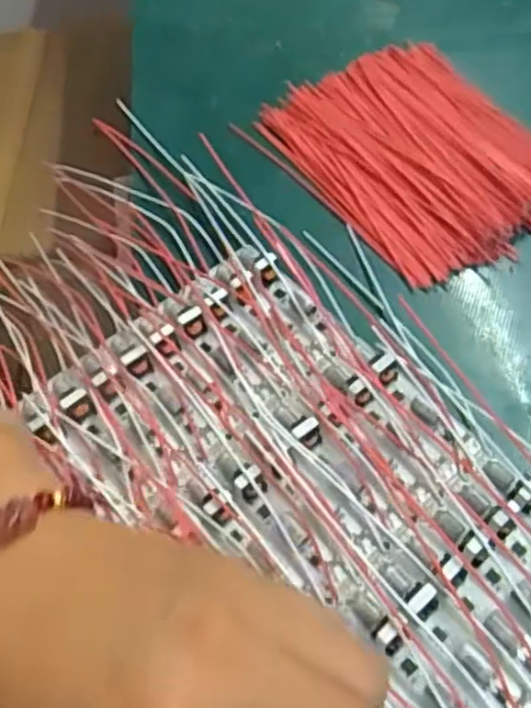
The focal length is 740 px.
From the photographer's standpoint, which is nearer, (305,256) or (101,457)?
(101,457)

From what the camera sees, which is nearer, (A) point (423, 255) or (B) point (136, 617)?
(B) point (136, 617)

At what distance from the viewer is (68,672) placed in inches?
7.19

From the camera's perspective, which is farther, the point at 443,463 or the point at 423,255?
the point at 423,255

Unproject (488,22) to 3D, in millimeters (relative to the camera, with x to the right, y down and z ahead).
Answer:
(164, -244, 527)

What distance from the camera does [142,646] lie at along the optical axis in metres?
0.179

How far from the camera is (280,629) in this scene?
0.193 metres

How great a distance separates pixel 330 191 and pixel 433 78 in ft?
0.312

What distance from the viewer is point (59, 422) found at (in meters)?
0.303

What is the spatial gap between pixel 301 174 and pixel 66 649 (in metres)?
0.274

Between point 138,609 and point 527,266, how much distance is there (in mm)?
250

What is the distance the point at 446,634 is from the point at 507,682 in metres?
0.024

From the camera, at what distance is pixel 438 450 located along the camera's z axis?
0.975ft

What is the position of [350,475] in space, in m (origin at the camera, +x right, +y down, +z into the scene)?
(0.033, 0.047, 0.288)

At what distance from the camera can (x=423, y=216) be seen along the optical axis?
36.1 cm

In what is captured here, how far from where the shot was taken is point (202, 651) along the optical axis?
177mm

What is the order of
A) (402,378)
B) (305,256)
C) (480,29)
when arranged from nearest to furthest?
1. (402,378)
2. (305,256)
3. (480,29)

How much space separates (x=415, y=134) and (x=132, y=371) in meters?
0.193

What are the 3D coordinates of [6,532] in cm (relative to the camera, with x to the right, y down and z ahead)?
(-7.2, 5.0, 21.0)

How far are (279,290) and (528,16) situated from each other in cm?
32.3

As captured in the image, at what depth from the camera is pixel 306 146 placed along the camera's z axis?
1.297 ft

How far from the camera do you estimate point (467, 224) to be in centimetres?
35.2

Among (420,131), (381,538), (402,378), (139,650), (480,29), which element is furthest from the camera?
(480,29)
